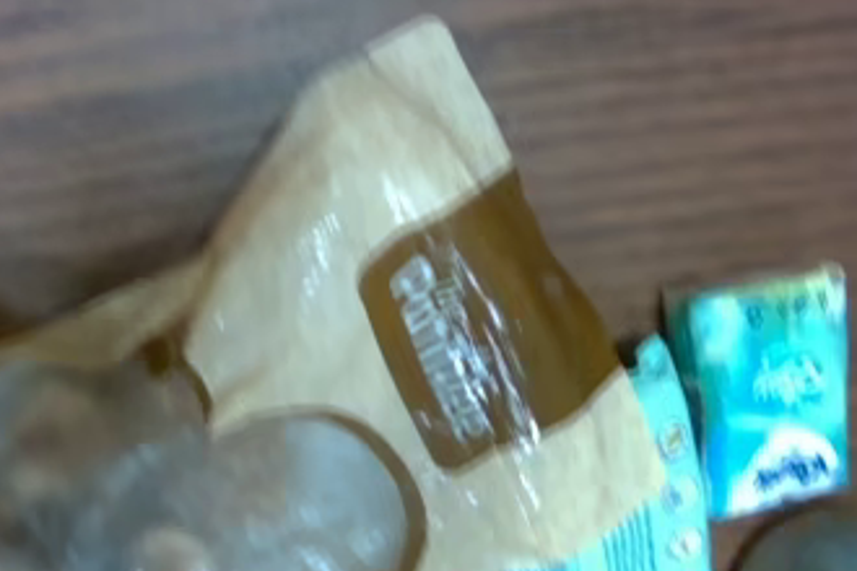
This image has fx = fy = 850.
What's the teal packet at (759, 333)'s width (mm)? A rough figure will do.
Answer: 49
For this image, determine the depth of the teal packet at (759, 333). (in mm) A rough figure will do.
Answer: 253
